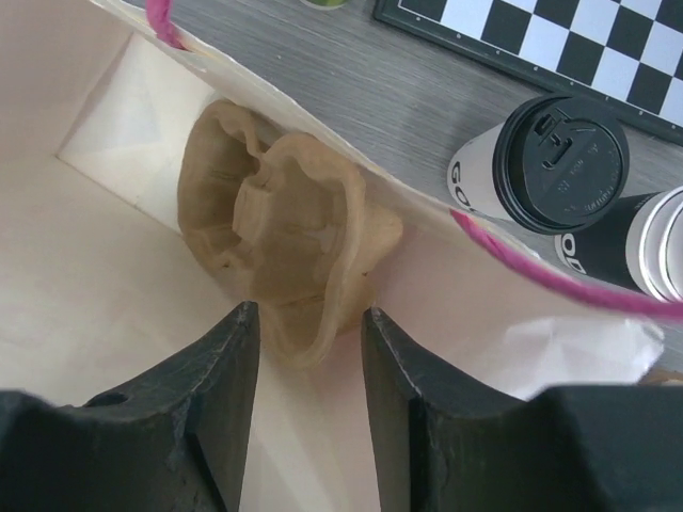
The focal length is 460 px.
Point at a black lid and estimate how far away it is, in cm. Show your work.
Location: (561, 149)
Opposite edges: (561, 95), (561, 232)
Size in the image = 232 − 95 = 137 px
Actual size ≈ 8.3 cm
Depth = focal length × actual size / size in the image = 460 × 8.3 / 137 = 27.9 cm
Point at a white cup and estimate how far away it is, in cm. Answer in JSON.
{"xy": [674, 245], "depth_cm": 28.4}
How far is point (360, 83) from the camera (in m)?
0.38
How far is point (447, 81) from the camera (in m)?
0.39
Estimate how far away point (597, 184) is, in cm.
28.8
